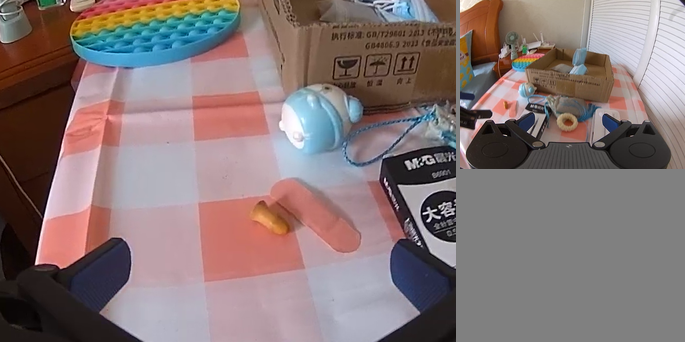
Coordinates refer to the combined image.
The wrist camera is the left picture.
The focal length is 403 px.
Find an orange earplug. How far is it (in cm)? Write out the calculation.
Pixel: (269, 216)
Opposite edges: (253, 206), (286, 234)
Size in pixels = √((286 - 253)² + (234 - 206)²) = 43 px
Actual size ≈ 2.5 cm
Distance from the camera = focal length × actual size / size in pixels = 403 × 2.5 / 43 = 23.4 cm
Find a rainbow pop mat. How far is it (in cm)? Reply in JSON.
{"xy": [156, 22], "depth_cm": 41.3}
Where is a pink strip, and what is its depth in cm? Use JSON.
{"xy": [321, 216], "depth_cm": 23.9}
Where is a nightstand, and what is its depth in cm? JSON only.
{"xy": [12, 66], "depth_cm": 48.9}
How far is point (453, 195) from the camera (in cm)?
21.9
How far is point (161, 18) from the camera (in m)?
0.416
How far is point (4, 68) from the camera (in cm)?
48.5
